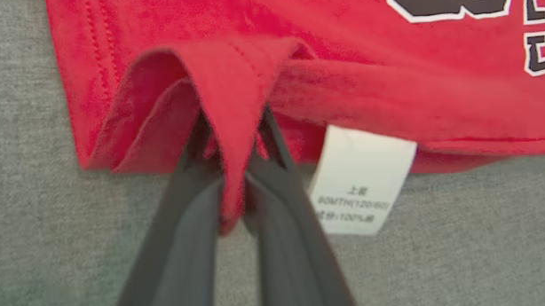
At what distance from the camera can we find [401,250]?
7.15 inches

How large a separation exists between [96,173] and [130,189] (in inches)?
0.47

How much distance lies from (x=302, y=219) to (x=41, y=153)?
0.294 feet

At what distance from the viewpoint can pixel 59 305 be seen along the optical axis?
0.406 feet

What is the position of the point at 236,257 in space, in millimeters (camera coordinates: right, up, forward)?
(-12, -34, 148)

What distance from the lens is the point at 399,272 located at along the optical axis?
0.181 m

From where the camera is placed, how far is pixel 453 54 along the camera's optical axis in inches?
8.11

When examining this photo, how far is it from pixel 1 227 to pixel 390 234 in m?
0.136

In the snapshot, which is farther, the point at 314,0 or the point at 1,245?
the point at 314,0

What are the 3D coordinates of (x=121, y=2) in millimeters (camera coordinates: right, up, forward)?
(-51, 51, 137)

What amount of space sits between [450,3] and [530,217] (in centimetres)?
10.6

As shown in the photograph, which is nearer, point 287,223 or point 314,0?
point 287,223

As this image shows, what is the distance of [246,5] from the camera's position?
0.519ft

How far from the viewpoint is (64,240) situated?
0.125 meters

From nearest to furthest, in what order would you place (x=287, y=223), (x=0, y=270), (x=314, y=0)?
(x=287, y=223)
(x=0, y=270)
(x=314, y=0)

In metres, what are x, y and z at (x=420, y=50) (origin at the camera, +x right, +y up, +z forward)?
(0.065, 0.046, 0.197)

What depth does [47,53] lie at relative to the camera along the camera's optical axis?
0.416 ft

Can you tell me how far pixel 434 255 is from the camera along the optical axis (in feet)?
0.622

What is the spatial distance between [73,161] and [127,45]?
0.135 ft

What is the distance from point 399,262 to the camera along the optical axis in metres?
0.181

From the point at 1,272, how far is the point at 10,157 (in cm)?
3.2

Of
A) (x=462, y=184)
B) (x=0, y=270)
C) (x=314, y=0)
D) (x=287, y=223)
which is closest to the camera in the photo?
(x=287, y=223)

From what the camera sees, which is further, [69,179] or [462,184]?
[462,184]
